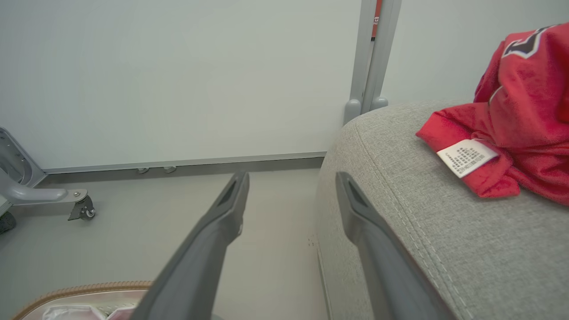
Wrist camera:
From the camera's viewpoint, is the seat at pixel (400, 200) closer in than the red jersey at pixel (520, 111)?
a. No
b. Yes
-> a
